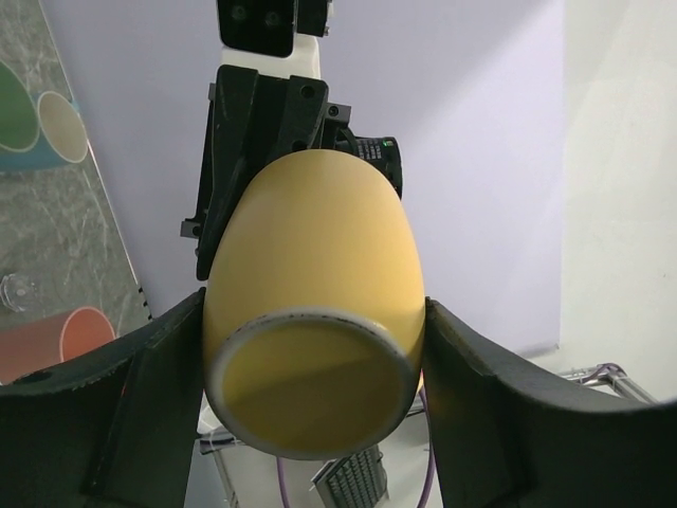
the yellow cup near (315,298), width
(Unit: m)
about 0.063 meters

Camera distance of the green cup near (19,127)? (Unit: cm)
about 39.6 centimeters

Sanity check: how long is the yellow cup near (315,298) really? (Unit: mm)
about 111 millimeters

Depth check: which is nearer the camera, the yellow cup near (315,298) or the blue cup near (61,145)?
the yellow cup

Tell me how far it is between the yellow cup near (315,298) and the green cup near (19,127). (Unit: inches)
about 17.5 inches

